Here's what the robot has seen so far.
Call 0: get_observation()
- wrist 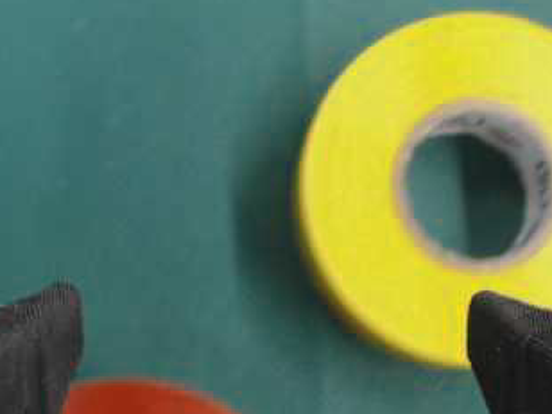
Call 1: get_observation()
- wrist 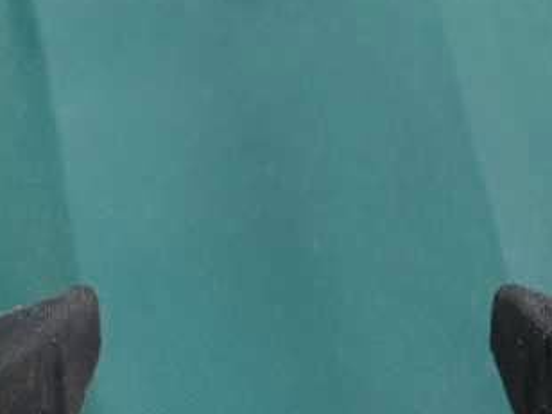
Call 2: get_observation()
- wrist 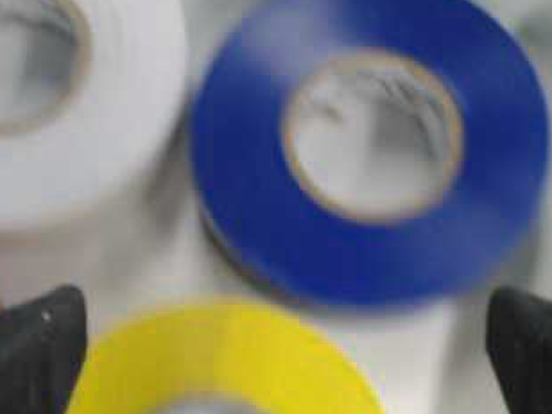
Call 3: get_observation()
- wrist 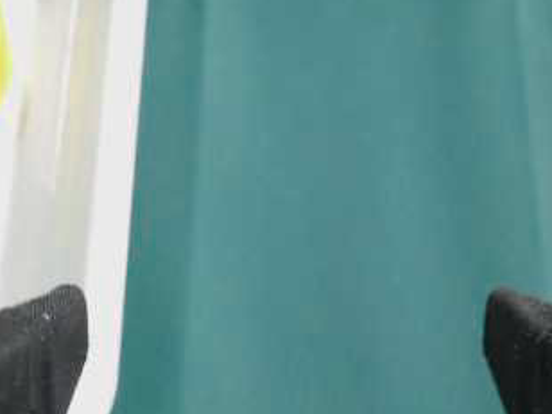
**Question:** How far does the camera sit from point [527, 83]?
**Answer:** 36.8 cm

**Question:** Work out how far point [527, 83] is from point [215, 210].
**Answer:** 11.0 cm

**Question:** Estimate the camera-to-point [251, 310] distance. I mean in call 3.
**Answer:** 32.4 cm

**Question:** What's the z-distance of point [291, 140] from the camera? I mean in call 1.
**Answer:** 28.8 cm

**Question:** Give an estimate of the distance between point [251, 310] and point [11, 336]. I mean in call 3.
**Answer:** 19.1 cm

